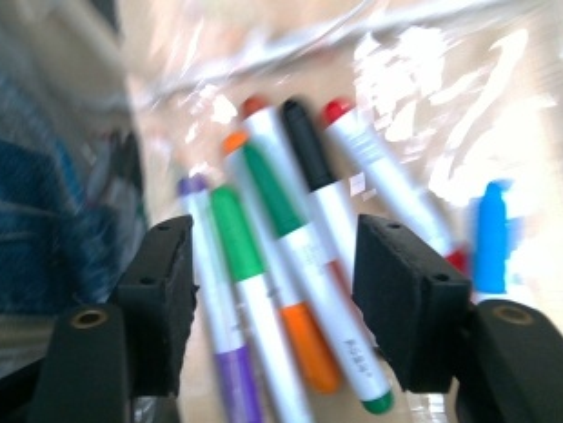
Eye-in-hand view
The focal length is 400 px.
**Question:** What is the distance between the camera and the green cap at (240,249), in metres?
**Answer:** 0.191 metres

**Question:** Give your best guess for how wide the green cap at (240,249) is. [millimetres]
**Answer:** 15 millimetres

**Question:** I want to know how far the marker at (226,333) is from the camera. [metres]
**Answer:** 0.194 metres

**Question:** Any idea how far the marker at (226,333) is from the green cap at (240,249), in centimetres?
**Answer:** 4.2 centimetres

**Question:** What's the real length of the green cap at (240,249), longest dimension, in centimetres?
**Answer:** 4.6 centimetres

